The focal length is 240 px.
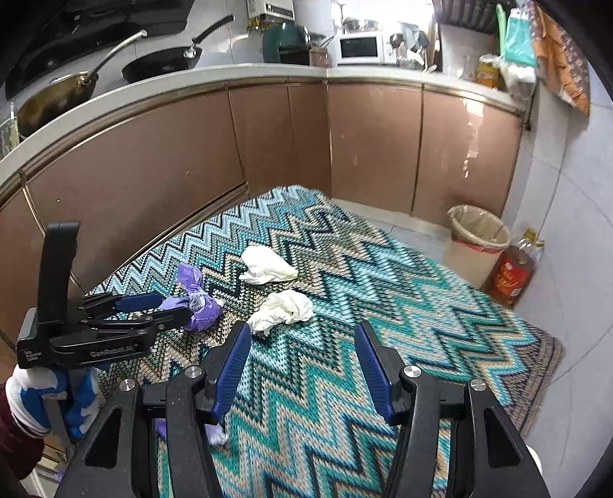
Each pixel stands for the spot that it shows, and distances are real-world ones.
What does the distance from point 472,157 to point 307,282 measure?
958 millimetres

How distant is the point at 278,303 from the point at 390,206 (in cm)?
105.5

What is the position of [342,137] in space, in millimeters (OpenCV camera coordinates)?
(192, -631, 1012)

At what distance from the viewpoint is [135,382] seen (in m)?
0.062

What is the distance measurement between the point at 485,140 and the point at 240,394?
111.8 cm

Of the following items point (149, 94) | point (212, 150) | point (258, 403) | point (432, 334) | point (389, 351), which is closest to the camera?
point (389, 351)

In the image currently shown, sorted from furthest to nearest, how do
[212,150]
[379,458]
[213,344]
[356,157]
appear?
[356,157] > [212,150] > [213,344] > [379,458]

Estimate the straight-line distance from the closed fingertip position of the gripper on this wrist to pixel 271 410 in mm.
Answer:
109

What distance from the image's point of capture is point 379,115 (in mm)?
844

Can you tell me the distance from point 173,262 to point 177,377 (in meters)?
0.334

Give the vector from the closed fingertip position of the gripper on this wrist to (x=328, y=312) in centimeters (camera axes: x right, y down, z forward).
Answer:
(2.7, 1.3, 12.7)

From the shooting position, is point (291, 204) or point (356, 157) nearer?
point (291, 204)

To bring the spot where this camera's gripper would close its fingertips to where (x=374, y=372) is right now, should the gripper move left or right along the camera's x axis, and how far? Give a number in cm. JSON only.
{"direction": "right", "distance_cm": 2.8}

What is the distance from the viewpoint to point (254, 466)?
14.2 centimetres

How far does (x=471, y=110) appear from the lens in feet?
1.946

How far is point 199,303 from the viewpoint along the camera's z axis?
23.8cm

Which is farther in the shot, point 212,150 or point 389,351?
point 212,150

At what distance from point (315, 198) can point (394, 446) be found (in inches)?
15.97

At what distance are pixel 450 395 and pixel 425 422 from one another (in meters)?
0.023

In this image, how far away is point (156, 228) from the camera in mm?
492

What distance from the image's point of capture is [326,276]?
296 mm

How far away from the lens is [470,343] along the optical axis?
198 mm

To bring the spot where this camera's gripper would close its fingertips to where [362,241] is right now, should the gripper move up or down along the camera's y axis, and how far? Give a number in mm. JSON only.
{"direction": "up", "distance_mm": 74}

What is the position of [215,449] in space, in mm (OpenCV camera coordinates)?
(-78, 162, 152)

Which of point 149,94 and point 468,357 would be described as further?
point 149,94

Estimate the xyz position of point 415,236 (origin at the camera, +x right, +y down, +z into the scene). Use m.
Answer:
(0.580, -0.155, 1.105)

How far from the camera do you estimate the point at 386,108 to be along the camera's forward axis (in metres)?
0.803
